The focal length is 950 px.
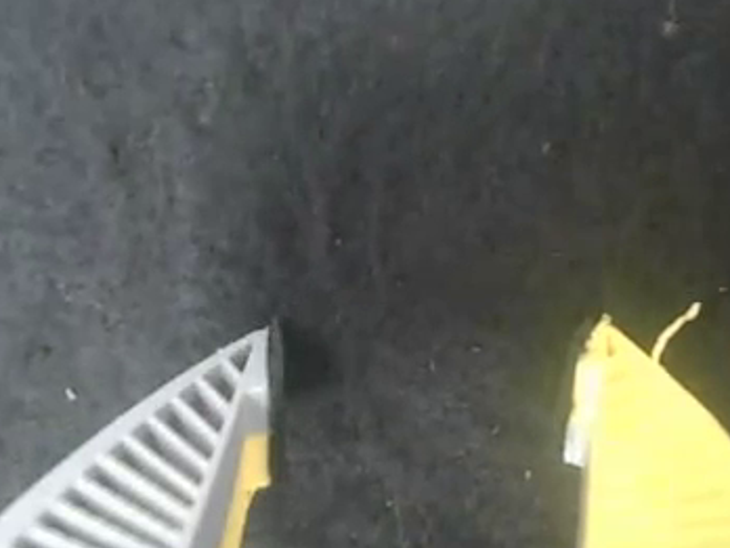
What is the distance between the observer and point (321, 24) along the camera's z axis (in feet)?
0.334

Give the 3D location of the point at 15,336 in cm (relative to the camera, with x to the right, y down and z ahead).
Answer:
(-4.2, 0.8, 11.6)

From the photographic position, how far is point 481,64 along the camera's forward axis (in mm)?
104

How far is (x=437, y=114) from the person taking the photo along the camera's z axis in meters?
0.106

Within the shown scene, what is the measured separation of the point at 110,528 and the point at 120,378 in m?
0.035

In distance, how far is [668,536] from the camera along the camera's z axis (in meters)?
0.090

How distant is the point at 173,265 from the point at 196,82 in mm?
22

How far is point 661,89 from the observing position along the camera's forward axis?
0.348ft

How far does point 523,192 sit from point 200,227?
38 mm

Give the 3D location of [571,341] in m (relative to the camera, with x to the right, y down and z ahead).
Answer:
(0.026, 0.008, 0.118)

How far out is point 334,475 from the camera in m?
0.125

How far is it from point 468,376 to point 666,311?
0.025 metres

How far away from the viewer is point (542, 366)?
12.0cm

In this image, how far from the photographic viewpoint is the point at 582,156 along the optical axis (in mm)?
109

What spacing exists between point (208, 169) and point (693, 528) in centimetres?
6.3

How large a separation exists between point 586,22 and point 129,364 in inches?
2.65

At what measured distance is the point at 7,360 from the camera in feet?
0.386

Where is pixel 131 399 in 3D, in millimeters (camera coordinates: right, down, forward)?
(-29, 16, 120)
